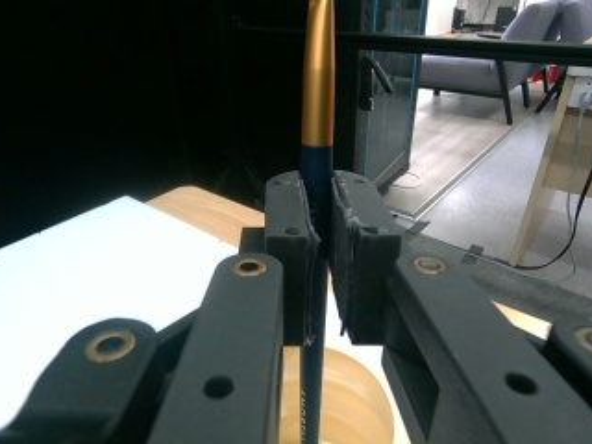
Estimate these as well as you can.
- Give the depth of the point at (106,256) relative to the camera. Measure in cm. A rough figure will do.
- Depth: 45cm.
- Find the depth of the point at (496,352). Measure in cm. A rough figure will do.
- The camera is 6cm from the point at (496,352).
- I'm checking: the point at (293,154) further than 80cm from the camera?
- yes
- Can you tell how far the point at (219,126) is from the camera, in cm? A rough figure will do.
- That's 139cm.
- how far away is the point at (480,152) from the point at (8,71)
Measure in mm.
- About 2381mm, straight-line.
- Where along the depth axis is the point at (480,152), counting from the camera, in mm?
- Roughly 2464mm from the viewpoint.
